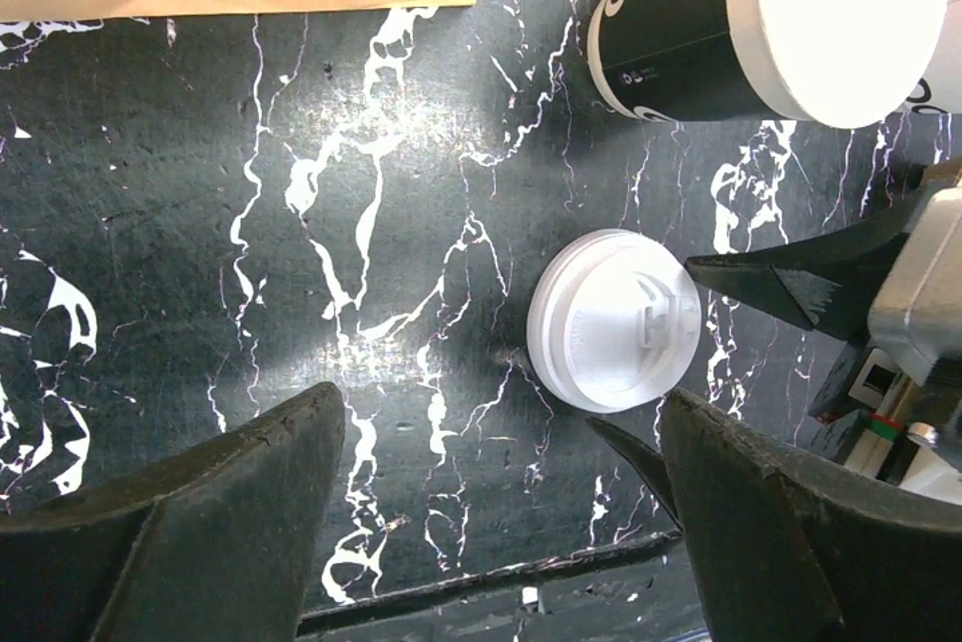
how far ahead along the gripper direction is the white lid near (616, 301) 4.1in
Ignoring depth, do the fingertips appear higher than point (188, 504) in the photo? Yes
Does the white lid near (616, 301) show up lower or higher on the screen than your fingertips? Higher
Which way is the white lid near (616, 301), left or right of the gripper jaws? Right
